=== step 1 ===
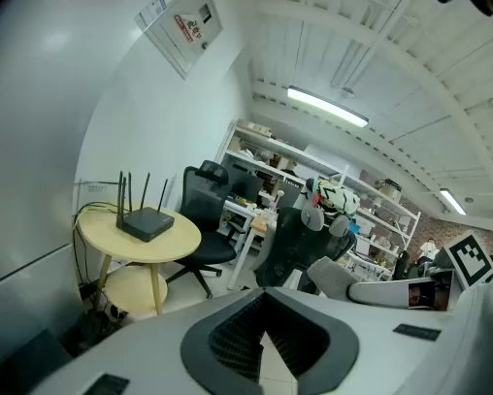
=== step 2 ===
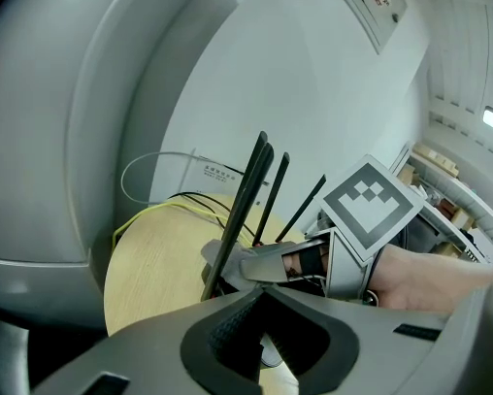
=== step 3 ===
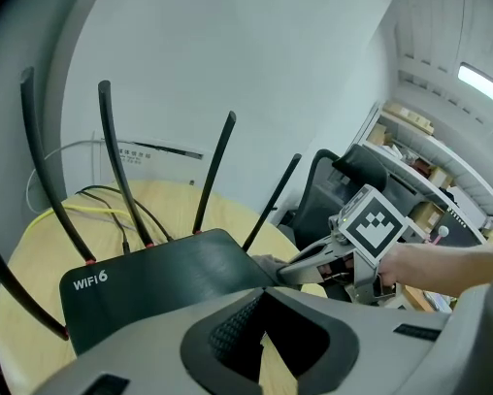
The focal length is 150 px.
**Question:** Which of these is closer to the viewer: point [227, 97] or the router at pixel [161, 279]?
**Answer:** the router at pixel [161, 279]

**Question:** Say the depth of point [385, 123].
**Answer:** 1.26 metres

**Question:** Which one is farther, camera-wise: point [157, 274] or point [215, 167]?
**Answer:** point [215, 167]

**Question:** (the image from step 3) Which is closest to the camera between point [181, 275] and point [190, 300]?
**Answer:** point [190, 300]

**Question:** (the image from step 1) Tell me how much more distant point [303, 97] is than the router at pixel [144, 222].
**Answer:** 1.17 metres

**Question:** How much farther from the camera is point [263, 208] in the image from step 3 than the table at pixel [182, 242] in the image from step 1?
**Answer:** 0.21 metres

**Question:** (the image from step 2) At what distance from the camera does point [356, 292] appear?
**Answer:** 0.07 metres

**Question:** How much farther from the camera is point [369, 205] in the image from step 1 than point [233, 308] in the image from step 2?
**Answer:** 2.23 metres

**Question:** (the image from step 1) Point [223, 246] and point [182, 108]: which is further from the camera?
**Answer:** point [223, 246]

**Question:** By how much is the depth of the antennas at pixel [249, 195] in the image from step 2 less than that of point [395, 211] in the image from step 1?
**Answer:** 2.10 metres

